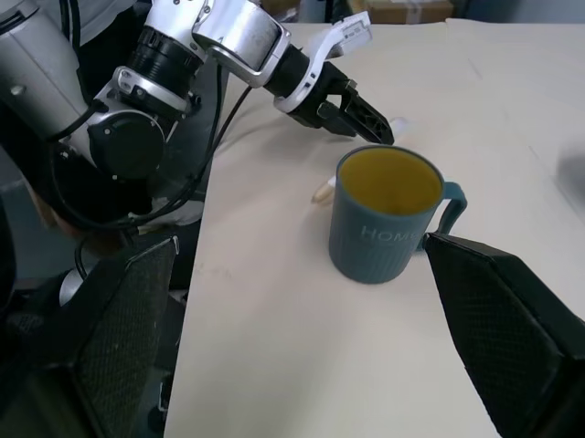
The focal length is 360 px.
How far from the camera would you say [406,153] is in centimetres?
27.8

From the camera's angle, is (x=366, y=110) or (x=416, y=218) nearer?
(x=416, y=218)

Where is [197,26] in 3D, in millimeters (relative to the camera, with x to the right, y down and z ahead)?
(-72, -157, 291)

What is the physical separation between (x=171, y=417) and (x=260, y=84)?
0.889 ft

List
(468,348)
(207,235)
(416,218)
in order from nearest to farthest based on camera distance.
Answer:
(468,348) → (416,218) → (207,235)

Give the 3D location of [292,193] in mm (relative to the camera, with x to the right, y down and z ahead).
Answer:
(5, -26, 383)

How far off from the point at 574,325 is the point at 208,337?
0.831ft

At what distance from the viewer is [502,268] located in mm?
73

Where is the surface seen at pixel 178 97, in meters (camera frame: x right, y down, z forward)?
(-0.098, -0.110, 0.326)

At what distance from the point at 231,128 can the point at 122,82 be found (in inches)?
6.50

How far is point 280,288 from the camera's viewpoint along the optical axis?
0.310 metres

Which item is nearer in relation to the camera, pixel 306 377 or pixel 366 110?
pixel 306 377

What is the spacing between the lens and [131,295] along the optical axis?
0.238 ft

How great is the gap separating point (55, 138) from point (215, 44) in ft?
0.509

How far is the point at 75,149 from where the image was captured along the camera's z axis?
309mm

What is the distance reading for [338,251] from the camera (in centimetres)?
29.6

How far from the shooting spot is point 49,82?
27.5 centimetres

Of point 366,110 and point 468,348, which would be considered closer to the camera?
point 468,348

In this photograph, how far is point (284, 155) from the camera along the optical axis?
1.383 ft

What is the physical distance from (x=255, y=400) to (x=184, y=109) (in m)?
0.255

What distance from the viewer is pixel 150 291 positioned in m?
0.082

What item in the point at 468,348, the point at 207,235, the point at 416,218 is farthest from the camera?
the point at 207,235
